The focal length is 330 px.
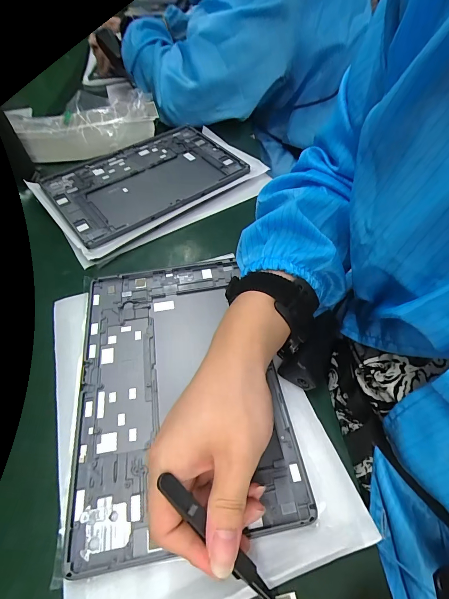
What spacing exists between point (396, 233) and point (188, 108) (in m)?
0.482

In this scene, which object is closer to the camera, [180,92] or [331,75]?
[180,92]

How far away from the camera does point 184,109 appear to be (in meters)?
0.554

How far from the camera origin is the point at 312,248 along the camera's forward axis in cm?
26.4

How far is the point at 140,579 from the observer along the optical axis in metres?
0.211

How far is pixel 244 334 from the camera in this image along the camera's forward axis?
0.226 metres

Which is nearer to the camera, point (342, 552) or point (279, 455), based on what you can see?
point (342, 552)

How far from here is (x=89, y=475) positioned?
0.244 metres

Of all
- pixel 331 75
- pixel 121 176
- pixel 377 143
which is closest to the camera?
pixel 377 143

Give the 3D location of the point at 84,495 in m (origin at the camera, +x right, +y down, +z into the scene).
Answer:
(-0.099, 0.140, 0.237)

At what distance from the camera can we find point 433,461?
21.6 cm

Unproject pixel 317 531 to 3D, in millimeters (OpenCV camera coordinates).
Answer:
(62, 155, 219)

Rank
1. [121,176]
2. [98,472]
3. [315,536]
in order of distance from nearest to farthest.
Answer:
[315,536], [98,472], [121,176]

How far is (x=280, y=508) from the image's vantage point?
0.227 metres

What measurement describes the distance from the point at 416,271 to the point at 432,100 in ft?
0.295

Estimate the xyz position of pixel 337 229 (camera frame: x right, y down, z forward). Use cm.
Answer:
(9.7, -6.0, 27.9)

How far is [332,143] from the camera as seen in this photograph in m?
0.292

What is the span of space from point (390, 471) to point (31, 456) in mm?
309

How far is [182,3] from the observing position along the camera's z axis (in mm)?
1259

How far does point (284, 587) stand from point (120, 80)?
2.993ft

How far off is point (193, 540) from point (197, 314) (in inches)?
7.64

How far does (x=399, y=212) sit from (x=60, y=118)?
568 millimetres

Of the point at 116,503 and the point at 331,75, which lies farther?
the point at 331,75
